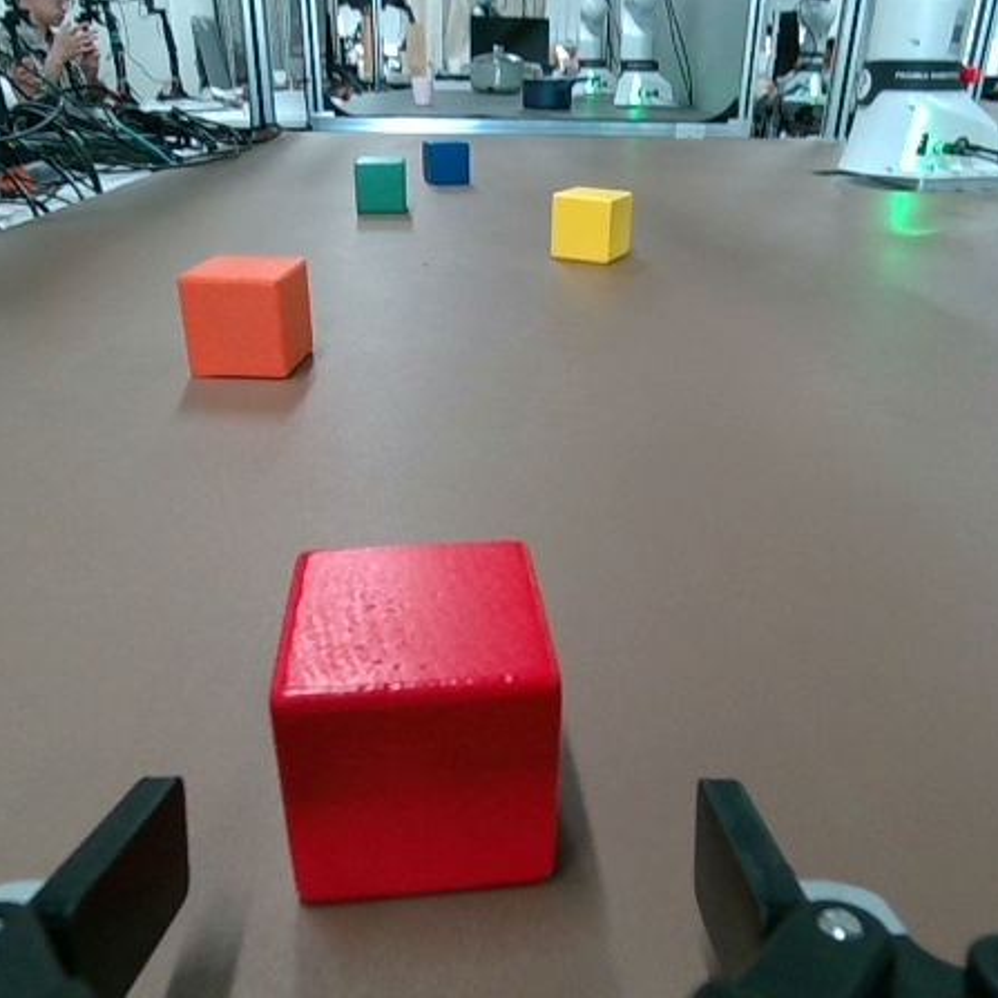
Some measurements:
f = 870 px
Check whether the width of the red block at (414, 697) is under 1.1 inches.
no

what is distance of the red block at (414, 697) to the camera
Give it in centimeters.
Around 14.7 centimeters.

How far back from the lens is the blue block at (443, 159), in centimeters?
About 105.6 centimeters.

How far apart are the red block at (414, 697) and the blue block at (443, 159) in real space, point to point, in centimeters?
100.3 centimeters or so.

